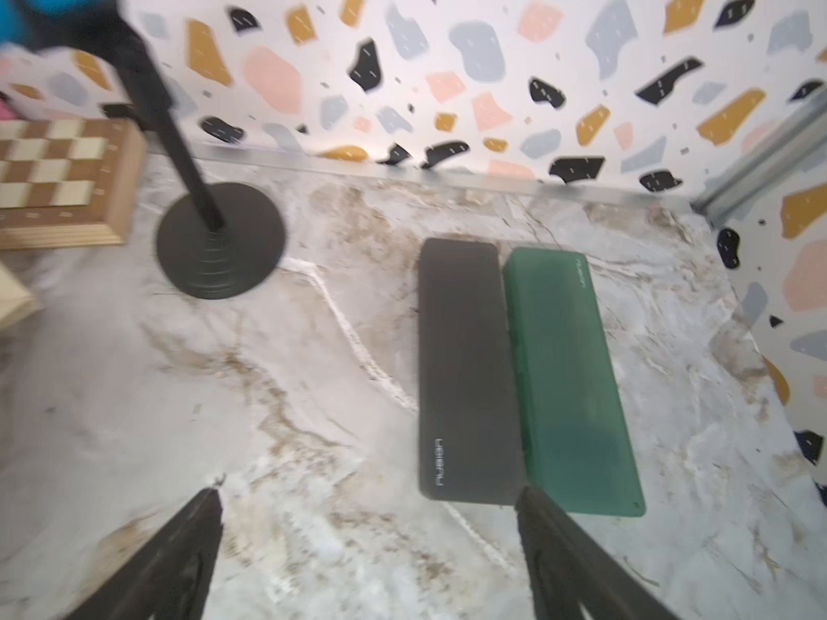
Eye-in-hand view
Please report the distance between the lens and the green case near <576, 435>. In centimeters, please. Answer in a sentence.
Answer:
The z-distance from the camera to the green case near <576, 435> is 24.4 cm.
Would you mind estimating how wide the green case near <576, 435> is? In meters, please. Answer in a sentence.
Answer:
The breadth of the green case near <576, 435> is about 0.075 m.
